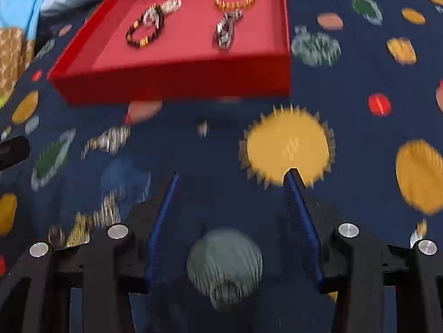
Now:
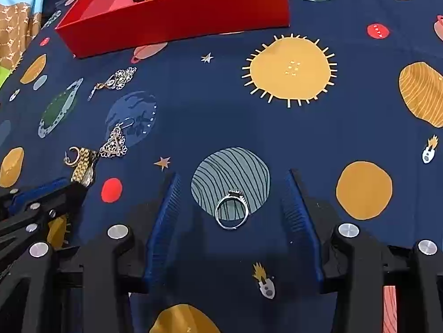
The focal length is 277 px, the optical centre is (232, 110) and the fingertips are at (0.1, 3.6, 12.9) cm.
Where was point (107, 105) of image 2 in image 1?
[101, 167]
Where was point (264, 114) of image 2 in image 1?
[260, 201]
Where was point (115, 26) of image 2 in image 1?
[109, 82]
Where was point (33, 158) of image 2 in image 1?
[27, 211]
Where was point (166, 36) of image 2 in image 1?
[161, 96]
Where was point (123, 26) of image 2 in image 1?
[117, 83]
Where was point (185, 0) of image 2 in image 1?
[182, 67]
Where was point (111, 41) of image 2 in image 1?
[104, 94]
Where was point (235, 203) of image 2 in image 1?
[229, 288]
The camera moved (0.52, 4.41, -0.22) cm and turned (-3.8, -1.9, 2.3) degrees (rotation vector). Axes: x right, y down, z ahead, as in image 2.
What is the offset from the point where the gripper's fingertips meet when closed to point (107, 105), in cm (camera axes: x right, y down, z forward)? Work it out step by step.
Same point in image 1: (101, 167)
Lens distortion: too large to triangulate
Depth by eye ≈ 22.8 cm
Right of the camera ≈ -11.1 cm
Down from the camera ≈ -0.5 cm
From the fingertips = (right, down, depth) - fingertips = (-11.1, -0.5, 22.8) - (0.1, 3.6, 12.9) = (-11.2, -4.1, 9.9) cm
Between the fingers? no
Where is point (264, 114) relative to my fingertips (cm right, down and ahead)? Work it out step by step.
Same point in image 1: (260, 201)
Lens distortion: small
Without the rotation = (260, 201) rotated by (3.8, 1.9, -2.3) degrees = (272, 180)
Disparity in y = 180 - 114 = 66 px
Pixels from centre = 180 - 110 = 70 px
Depth = (focal length * move down - pixels from centre * move ahead) / disparity = (277 * 4.41 - 70 * (-0.22)) / 66 = (1221.57 - (-15.4)) / 66 = 1236.97 / 66 = 18.7 cm
Right of the camera = (x - centre x) * depth / focal length = (264 - 232) * 18.7 / 277 = 2.2 cm
Down from the camera = (y - centre y) * depth / focal length = (114 - 110) * 18.7 / 277 = 0.3 cm
From the fingertips = (right, down, depth) - fingertips = (2.2, 0.3, 18.7) - (0.1, 3.6, 12.9) = (2.1, -3.3, 5.8) cm
Between the fingers? no
